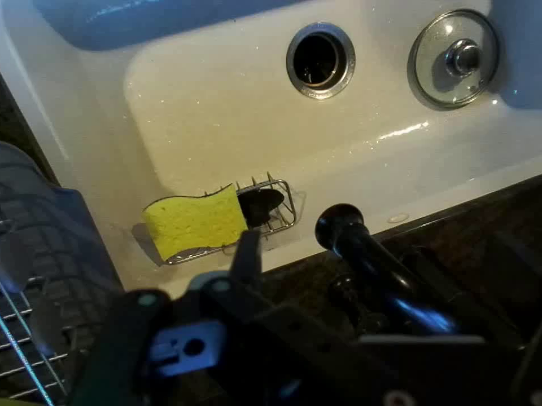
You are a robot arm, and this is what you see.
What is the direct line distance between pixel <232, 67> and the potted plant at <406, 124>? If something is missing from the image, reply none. none
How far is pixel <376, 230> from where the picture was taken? 521 mm or so.
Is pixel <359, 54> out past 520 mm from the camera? Yep.
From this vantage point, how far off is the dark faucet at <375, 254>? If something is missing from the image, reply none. Somewhere near 236 mm.
